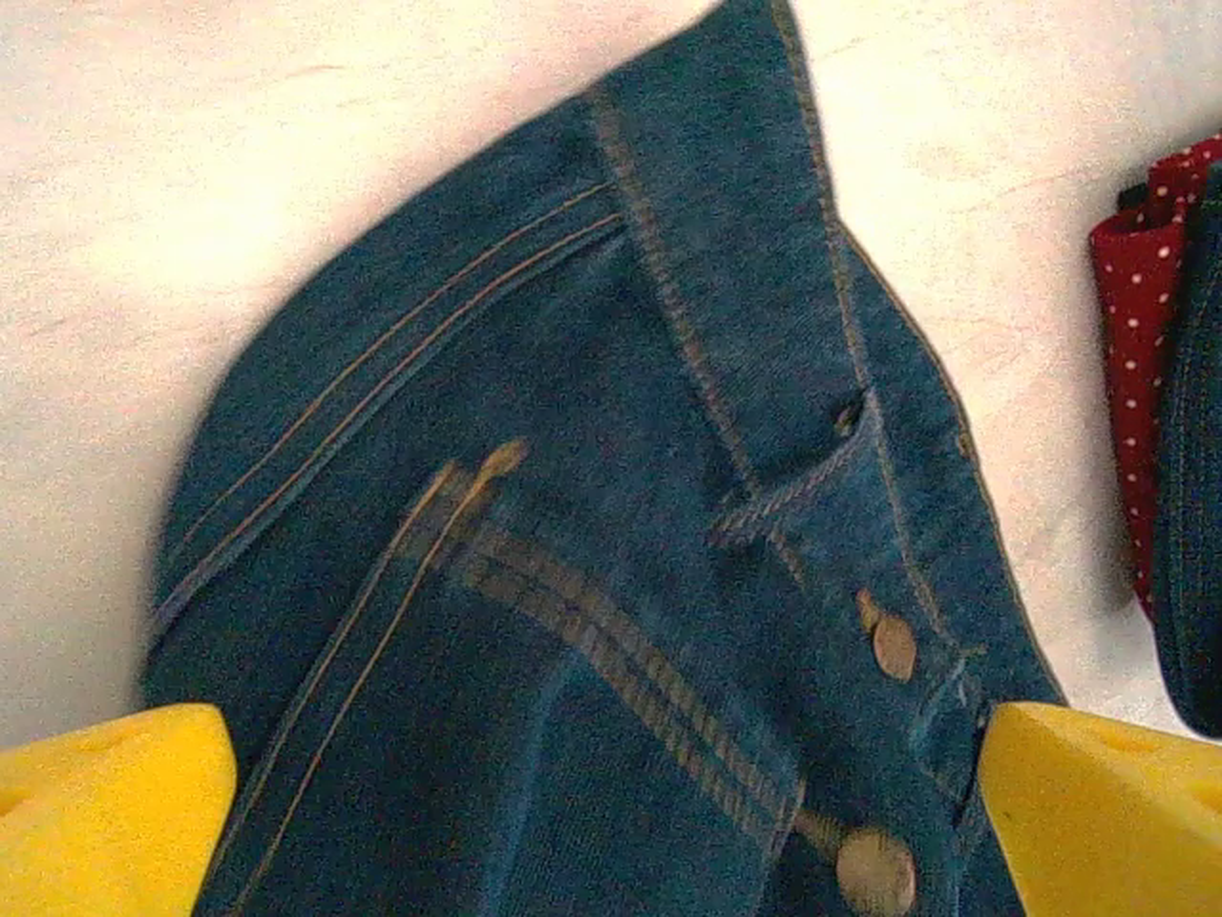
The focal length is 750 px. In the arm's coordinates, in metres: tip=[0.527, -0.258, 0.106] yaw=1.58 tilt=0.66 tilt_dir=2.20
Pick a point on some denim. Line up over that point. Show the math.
Denim: pixel (548, 505)
Where the gripper would land: (432, 620)
Offset right in the image: about 0.027 m
Offset up in the image: about 0.020 m
Image right, in the arm's axes = (cos(yaw), sin(yaw)) = (cos(1.58), sin(1.58)) = (-0.009, 1.000)
Image up, in the arm's axes = (-sin(yaw), cos(yaw)) = (-1.000, -0.009)
Move = offset right * image right + offset up * image up = 0.027 * (-0.009, 1.000) + 0.020 * (-1.000, -0.009) = (-0.020, 0.027) m
Target = tip + move = (0.527, -0.258) + (-0.020, 0.027) = (0.507, -0.231) m
Distance to move = sqrt((-0.020)^2 + 0.027^2) = 0.034 m
Lined up before the move (within 0.02 m)? 0.034 >= 0.02, so no
